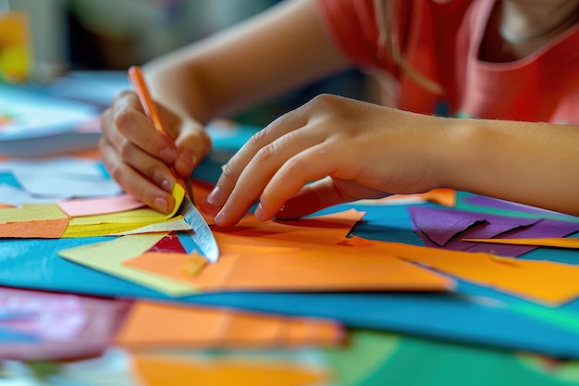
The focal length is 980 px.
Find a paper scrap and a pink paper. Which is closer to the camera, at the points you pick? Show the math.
Paper scrap: at (220, 329), depth ≈ 42.9 cm
Pink paper: at (100, 205), depth ≈ 61.0 cm
Comparison: 42.9 < 61.0
Closer: paper scrap
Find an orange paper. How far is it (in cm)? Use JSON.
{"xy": [299, 270], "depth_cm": 47.7}
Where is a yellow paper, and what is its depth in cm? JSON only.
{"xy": [121, 254], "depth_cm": 50.8}
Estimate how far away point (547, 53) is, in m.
0.740
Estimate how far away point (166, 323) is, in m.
0.434
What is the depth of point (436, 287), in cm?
45.8
